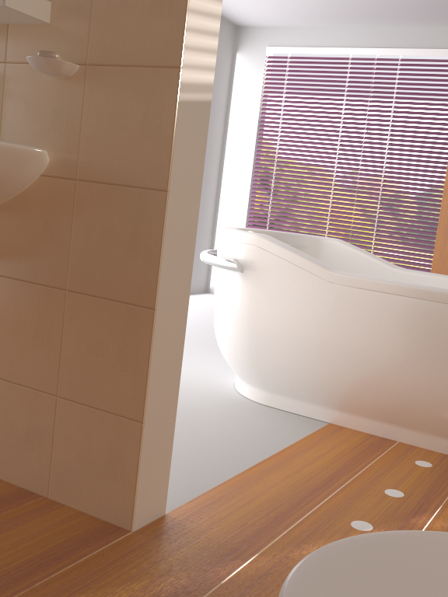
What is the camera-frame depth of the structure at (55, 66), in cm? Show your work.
Edge pixels: (26, 60), (78, 67)
True size parallel to the image plane ≈ 12.2 cm
Size in the image = sqrt((78 - 26)^2 + (67 - 60)^2) = 52 px
Focal length ≈ 690 px
Depth = focal length * true size / size in the image = 690 * 12.2 / 52 = 161.9 cm
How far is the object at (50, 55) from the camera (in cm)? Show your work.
Edge pixels: (37, 53), (60, 57)
True size parallel to the image plane ≈ 5.3 cm
Size in the image = sqrt((60 - 37)^2 + (57 - 53)^2) = 23 px
Depth = focal length * true size / size in the image = 690 * 5.3 / 23 = 159.0 cm
